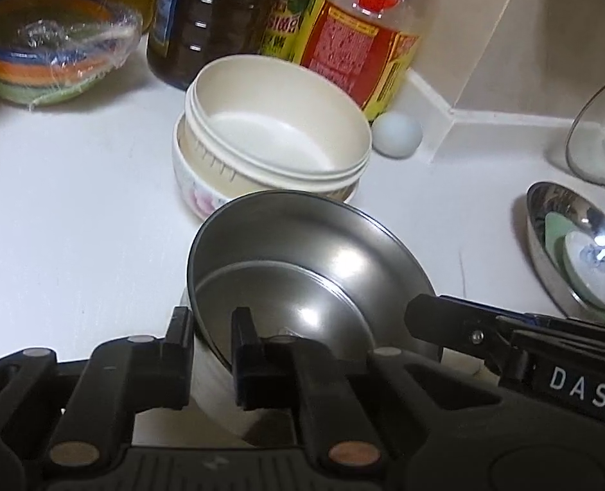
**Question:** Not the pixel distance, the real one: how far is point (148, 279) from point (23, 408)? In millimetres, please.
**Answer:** Estimated: 215 millimeters.

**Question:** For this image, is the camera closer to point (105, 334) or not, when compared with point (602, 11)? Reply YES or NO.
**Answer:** YES

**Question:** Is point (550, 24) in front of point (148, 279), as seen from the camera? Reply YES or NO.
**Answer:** NO

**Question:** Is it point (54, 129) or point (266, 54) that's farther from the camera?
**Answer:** Point (266, 54) is deeper.

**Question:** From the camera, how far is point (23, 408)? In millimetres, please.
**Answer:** Its depth is about 68 millimeters.

